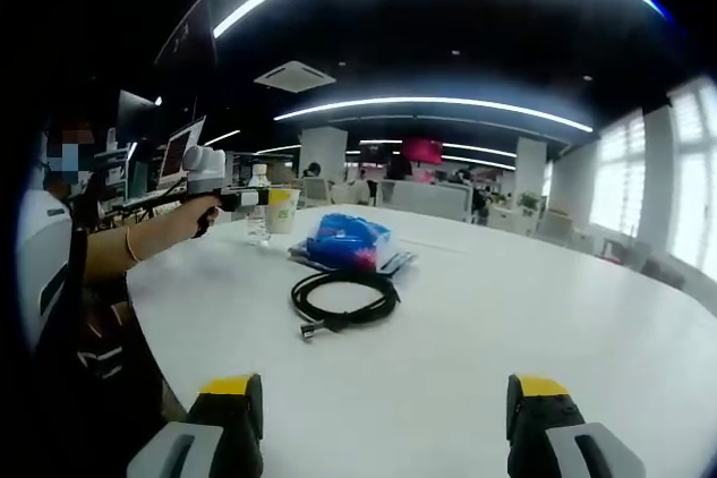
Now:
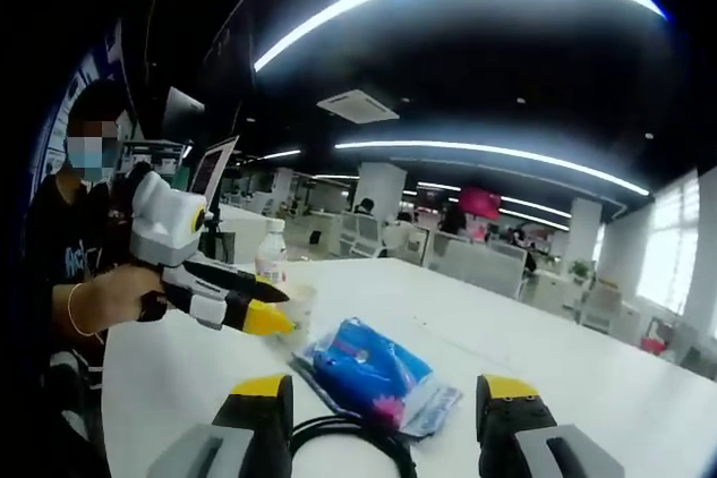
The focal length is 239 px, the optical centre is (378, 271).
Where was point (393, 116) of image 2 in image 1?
[330, 80]
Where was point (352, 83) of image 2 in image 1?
[289, 55]
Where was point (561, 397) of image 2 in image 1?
[504, 267]
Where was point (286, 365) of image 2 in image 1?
[285, 261]
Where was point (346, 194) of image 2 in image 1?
[289, 164]
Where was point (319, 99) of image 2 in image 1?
[257, 75]
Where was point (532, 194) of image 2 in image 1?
[475, 138]
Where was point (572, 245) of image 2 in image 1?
[519, 181]
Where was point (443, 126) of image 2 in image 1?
[380, 84]
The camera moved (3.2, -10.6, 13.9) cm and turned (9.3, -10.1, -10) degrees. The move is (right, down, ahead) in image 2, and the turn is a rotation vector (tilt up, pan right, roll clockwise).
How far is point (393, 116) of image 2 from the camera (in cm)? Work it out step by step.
Match in image 1: (330, 80)
Lens distortion: too large to triangulate
Estimated depth ~ 289.5 cm
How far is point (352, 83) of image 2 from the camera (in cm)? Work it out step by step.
Match in image 1: (289, 55)
Lens distortion: too large to triangulate
Estimated depth ~ 236.0 cm
